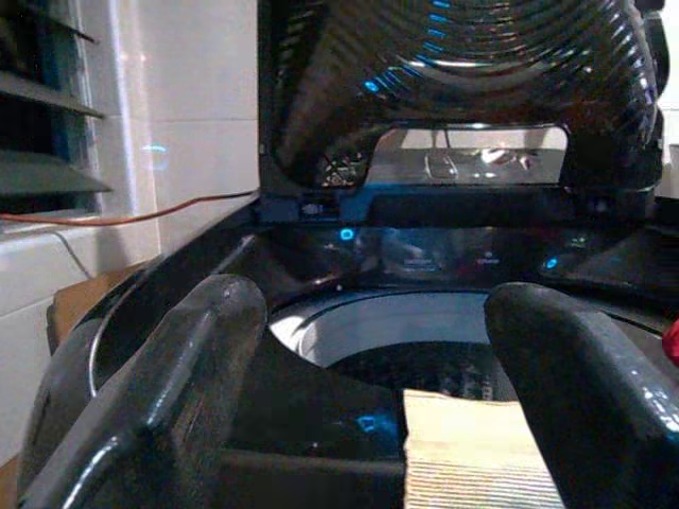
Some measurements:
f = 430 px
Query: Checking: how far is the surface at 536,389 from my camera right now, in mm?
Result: 84 mm.
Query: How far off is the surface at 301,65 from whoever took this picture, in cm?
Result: 52.0 cm.
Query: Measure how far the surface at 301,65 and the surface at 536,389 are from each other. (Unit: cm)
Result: 51.4 cm.
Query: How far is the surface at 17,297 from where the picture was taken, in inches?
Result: 23.7 in.
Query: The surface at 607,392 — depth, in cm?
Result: 6.3 cm.
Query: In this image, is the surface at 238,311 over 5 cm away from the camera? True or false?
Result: True.
